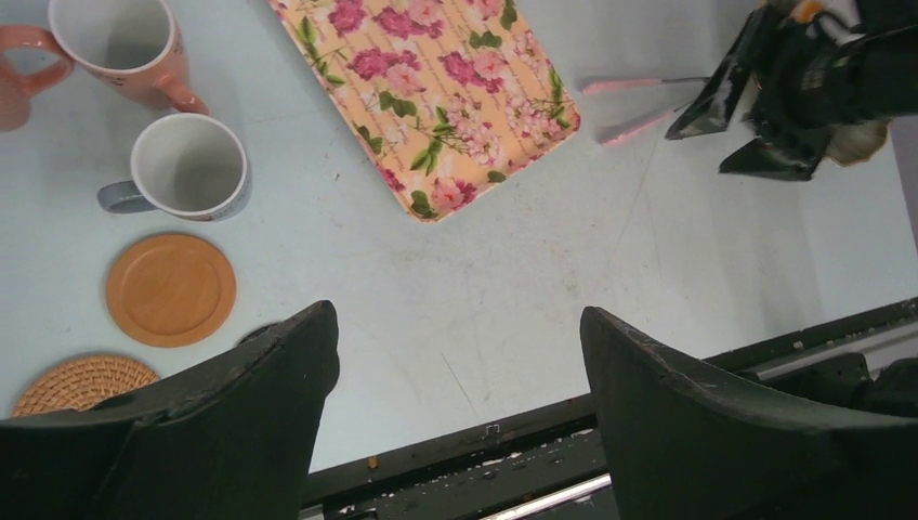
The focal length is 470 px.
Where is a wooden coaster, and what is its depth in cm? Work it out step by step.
Pixel: (170, 291)
Edges: (171, 234), (171, 347)
Size in the image = 347 − 234 = 113 px
Actual size ≈ 8.8 cm
Depth = focal length × actual size ÷ size in the image = 470 × 8.8 ÷ 113 = 36.6 cm
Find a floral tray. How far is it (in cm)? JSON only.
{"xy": [434, 70], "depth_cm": 44.8}
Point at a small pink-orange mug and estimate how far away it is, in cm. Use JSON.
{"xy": [39, 80], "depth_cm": 33.1}
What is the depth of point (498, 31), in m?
0.47
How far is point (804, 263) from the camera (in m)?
0.58
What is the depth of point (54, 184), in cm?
35.0
